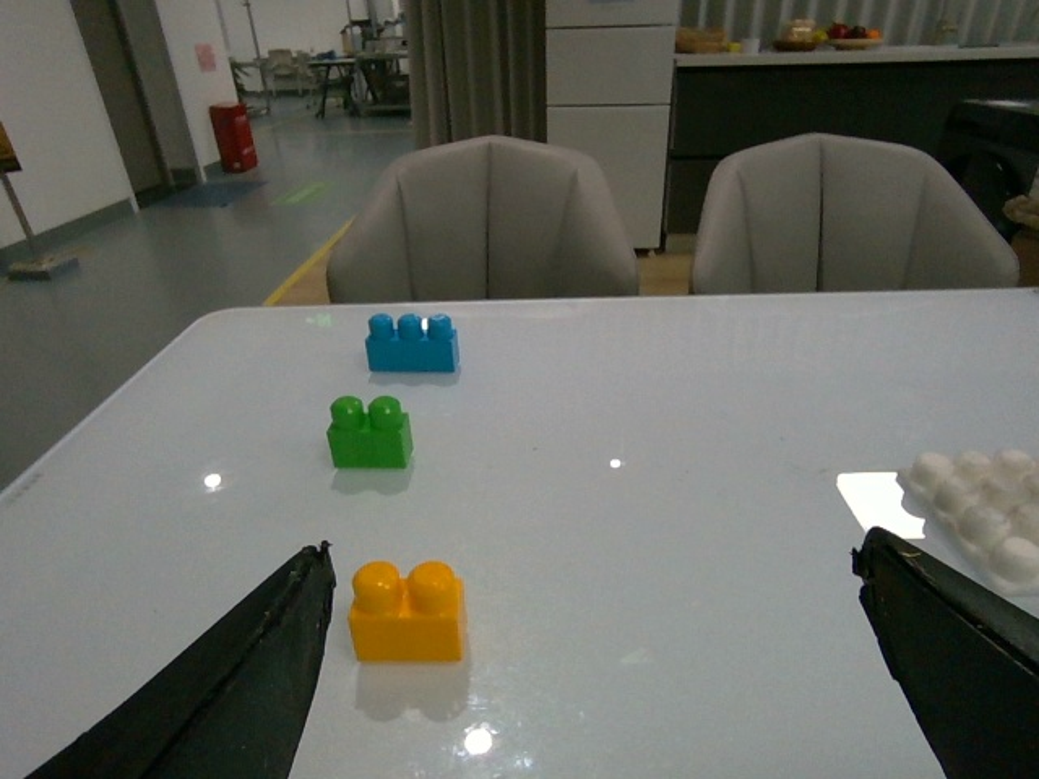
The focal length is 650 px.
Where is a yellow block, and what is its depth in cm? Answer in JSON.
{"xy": [408, 611], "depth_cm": 36.5}
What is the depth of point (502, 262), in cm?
104.1
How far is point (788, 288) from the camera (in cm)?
100.1
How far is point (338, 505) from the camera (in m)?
0.511
